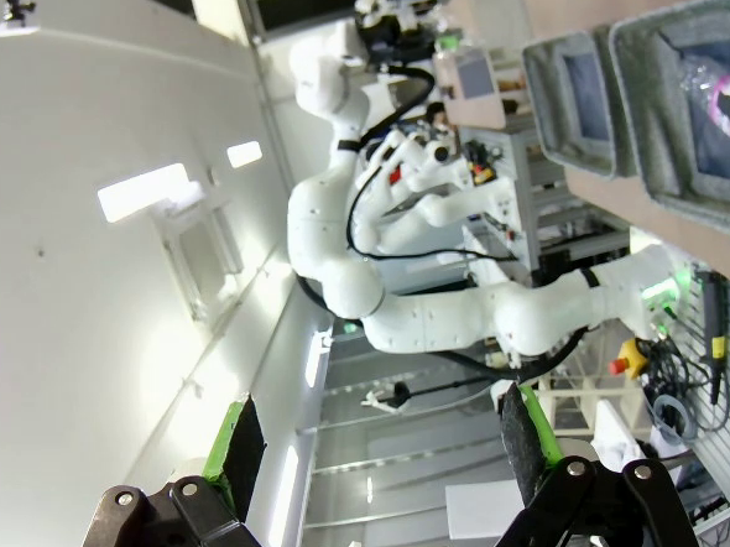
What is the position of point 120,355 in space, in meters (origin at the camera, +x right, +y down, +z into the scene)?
(-1.147, 0.382, 1.895)

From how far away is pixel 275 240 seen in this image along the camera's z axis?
4.813m

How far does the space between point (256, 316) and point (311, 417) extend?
4.334ft

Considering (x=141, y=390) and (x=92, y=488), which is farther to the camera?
(x=141, y=390)

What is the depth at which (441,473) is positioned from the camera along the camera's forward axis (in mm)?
3570

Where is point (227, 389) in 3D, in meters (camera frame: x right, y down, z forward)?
(-0.897, 0.751, 2.797)

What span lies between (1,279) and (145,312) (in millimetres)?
956

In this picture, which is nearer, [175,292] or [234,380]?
[175,292]

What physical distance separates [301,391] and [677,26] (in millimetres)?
4370

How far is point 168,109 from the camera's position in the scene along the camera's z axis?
117.92 inches

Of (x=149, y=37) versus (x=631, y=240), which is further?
(x=149, y=37)

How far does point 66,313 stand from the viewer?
160.6 centimetres

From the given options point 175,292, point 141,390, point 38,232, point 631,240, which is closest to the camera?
point 631,240

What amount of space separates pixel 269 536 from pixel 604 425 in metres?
2.550

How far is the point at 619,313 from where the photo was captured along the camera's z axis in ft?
2.643

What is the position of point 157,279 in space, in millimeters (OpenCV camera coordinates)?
(-1180, 27, 2404)

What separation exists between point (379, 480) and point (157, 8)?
4425 mm

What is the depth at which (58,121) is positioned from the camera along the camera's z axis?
175.0 cm

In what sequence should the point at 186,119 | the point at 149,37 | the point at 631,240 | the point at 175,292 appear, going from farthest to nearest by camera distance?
the point at 186,119
the point at 149,37
the point at 175,292
the point at 631,240

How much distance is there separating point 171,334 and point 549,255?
2.023m

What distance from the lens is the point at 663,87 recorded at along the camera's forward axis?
1.439ft

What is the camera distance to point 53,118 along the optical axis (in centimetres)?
171.3

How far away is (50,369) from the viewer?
142.9cm
